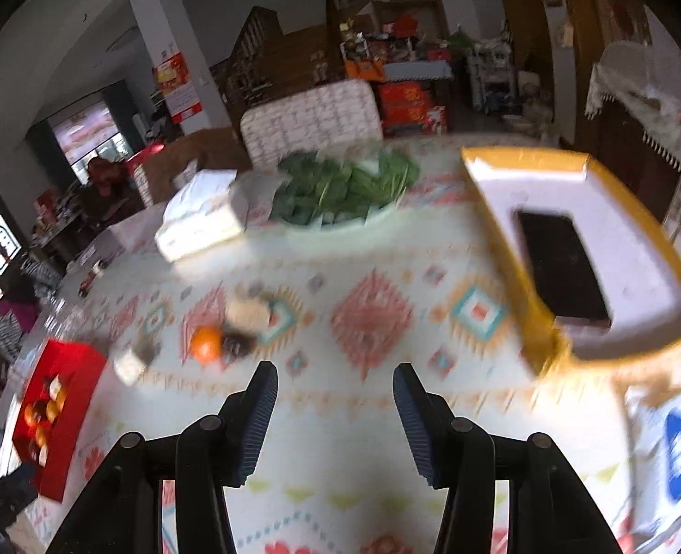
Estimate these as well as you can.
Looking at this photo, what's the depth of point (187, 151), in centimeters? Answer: 79.5
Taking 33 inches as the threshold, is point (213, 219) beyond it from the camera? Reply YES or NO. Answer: NO.
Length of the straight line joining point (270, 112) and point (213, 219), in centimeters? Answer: 56.1
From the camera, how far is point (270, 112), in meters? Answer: 0.741
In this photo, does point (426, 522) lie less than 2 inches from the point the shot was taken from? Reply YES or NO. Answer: NO.
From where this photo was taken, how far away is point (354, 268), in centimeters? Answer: 28.6
